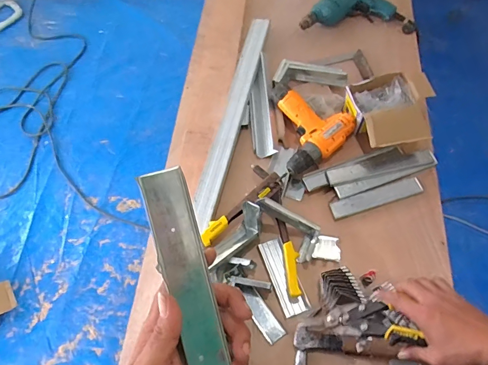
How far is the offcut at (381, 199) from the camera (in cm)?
78.0
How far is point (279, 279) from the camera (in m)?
0.706
